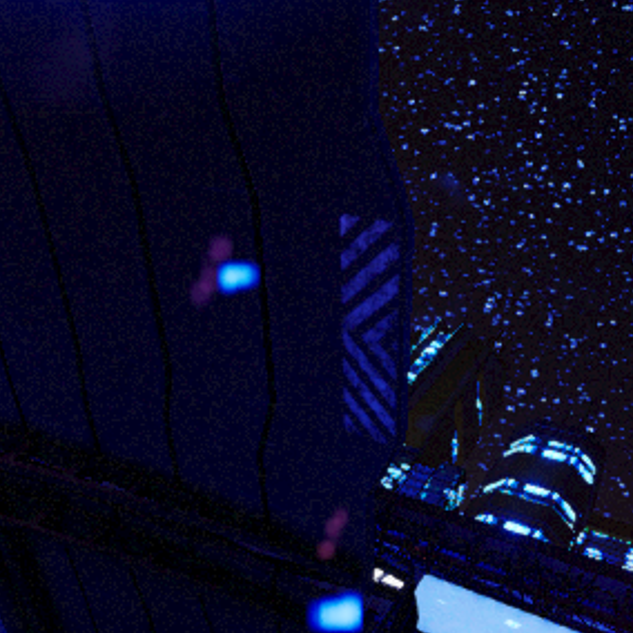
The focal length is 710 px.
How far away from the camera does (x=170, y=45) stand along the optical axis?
3.82 m

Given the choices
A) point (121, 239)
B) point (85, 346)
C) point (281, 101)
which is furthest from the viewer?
point (85, 346)

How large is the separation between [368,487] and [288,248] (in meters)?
1.53

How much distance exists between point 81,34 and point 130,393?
2.40m

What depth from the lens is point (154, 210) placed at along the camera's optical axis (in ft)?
14.3

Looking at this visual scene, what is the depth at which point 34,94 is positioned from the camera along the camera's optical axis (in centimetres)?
446

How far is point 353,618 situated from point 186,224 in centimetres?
300

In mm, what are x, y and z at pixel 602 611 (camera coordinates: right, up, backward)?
(15239, -15884, -37002)

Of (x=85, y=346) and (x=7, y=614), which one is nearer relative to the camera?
(x=85, y=346)

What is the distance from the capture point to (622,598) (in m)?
37.2

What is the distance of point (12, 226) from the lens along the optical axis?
16.7 ft

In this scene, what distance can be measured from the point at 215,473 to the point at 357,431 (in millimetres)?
1484

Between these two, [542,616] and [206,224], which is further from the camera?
[542,616]

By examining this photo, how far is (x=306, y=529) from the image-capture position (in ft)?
15.9

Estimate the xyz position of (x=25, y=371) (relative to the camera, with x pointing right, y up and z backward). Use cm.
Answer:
(-242, -47, -579)

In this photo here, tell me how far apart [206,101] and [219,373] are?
1.67 metres

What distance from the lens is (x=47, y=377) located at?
569cm

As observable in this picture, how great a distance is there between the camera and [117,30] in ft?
13.0

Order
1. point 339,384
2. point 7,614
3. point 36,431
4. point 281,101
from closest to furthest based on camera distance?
1. point 281,101
2. point 339,384
3. point 36,431
4. point 7,614

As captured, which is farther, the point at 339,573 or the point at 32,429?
the point at 32,429

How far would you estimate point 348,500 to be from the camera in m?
4.46

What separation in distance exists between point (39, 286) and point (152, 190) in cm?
152

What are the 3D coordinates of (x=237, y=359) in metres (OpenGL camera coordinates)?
(-0.51, -0.30, -4.50)
